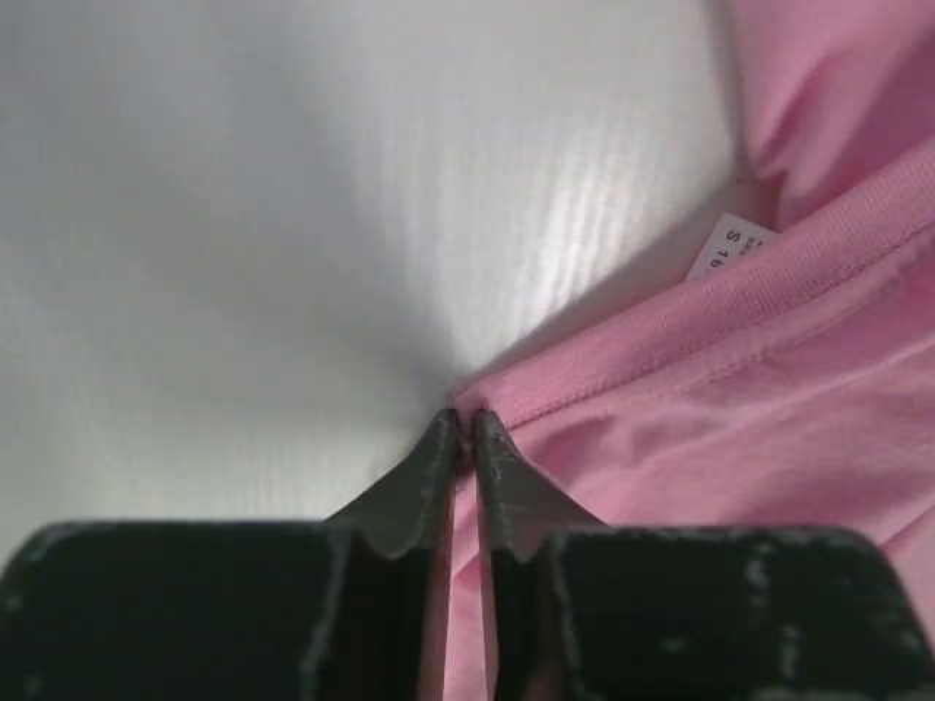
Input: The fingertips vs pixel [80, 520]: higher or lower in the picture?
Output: Higher.
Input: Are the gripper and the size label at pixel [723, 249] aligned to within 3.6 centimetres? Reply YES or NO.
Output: NO.
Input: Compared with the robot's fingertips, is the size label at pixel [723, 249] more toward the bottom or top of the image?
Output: Top.
